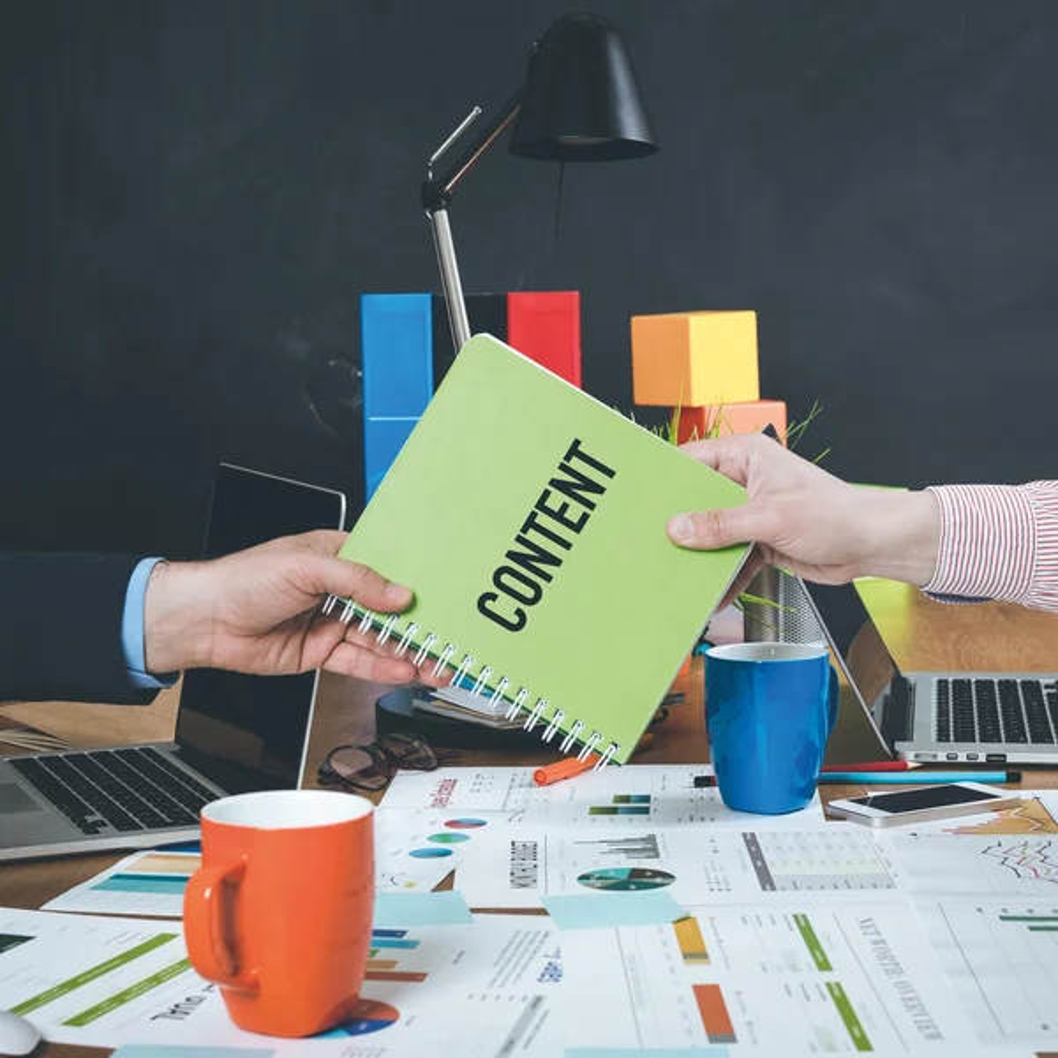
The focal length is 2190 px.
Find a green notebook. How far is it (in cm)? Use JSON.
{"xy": [545, 551], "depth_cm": 127.0}
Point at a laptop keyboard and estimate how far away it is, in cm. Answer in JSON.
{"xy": [117, 789], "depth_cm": 145.5}
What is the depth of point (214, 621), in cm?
143.8
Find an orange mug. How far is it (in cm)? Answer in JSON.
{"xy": [284, 907], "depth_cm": 106.3}
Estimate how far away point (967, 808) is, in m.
1.39
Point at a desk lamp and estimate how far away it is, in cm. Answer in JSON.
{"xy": [545, 127], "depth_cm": 195.4}
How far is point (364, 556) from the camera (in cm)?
129.0
